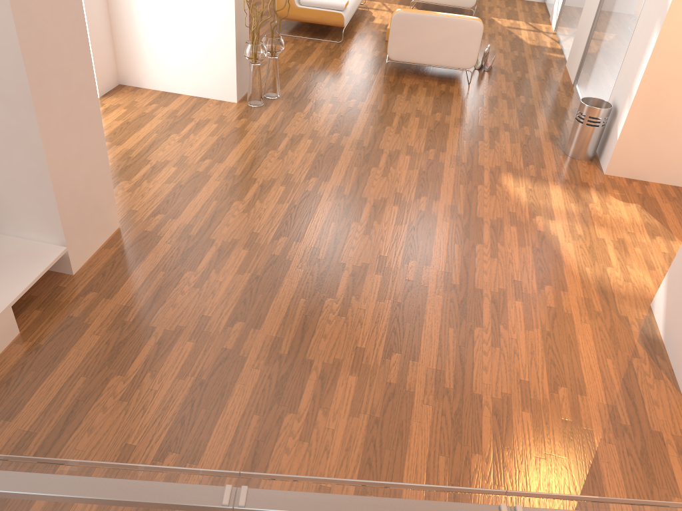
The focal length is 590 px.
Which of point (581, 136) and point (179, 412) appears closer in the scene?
point (179, 412)

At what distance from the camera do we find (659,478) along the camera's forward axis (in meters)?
2.45

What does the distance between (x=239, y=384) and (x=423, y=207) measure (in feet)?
6.41

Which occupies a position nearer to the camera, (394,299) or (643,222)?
(394,299)

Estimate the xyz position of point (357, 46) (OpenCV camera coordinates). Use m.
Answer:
(0.19, -2.45, 6.92)

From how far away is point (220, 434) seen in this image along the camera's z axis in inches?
96.2

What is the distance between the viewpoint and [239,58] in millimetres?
5121

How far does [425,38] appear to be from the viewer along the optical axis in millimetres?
5890

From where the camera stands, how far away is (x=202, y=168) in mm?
4246

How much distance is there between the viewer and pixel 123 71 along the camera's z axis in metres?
5.31

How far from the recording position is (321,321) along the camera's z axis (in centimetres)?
305

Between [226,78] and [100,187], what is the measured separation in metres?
2.22

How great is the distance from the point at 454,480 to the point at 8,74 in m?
2.54

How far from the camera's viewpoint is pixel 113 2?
4964 millimetres

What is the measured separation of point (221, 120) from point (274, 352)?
2734 mm

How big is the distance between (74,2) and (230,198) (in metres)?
1.52

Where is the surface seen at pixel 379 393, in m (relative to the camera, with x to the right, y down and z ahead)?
(0.17, 0.63, 2.69)

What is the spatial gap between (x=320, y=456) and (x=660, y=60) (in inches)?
144

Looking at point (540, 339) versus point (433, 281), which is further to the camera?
point (433, 281)

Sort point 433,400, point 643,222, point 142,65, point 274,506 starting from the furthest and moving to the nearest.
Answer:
point 142,65
point 643,222
point 433,400
point 274,506

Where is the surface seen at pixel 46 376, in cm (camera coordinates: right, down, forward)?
(-130, 53, 261)

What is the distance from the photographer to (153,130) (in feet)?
15.4

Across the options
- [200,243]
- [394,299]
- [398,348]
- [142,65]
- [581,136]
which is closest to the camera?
[398,348]
